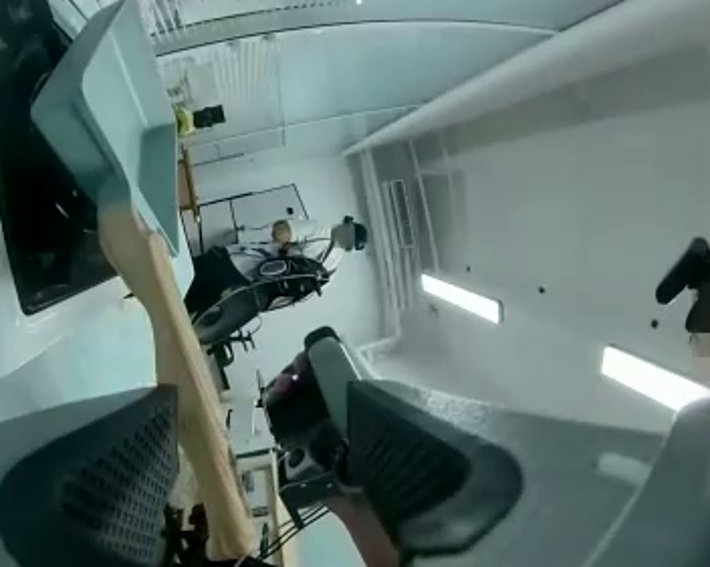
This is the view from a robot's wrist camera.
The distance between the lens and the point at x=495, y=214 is 298.4 cm.
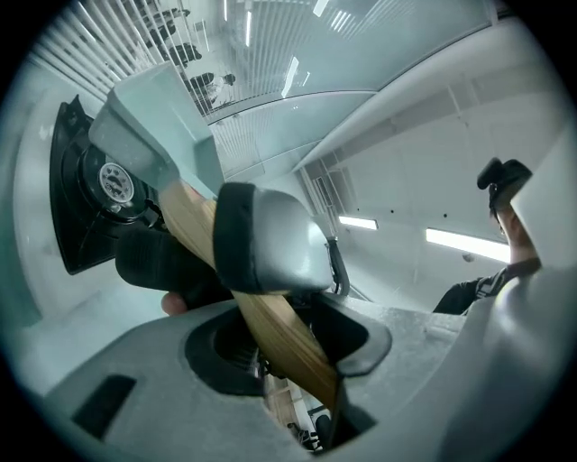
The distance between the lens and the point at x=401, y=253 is 247.5 cm.
